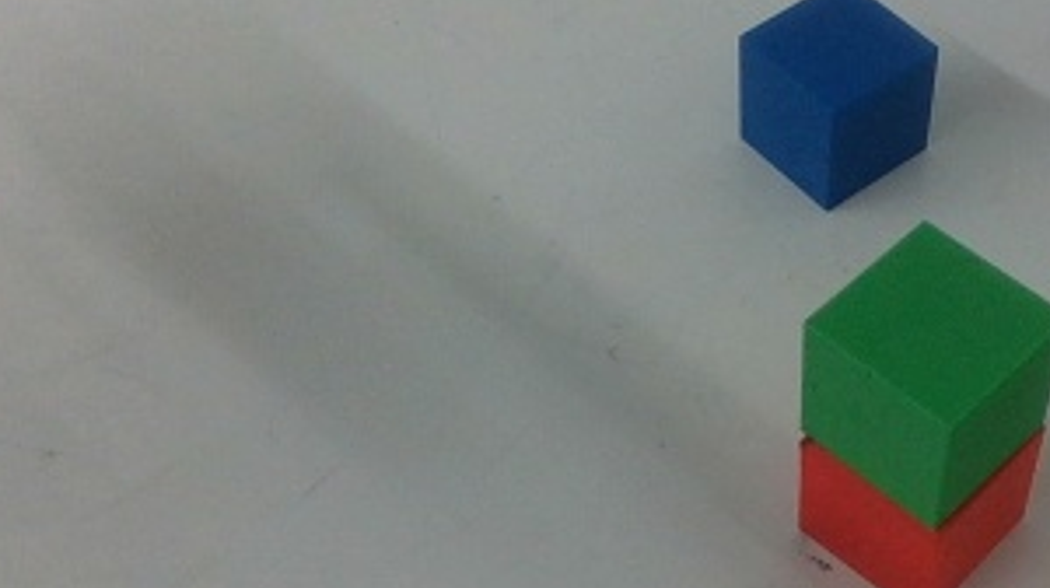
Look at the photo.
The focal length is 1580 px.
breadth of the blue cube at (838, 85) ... 7.0cm
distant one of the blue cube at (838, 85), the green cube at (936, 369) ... the blue cube
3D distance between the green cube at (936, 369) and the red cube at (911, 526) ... 6.1cm
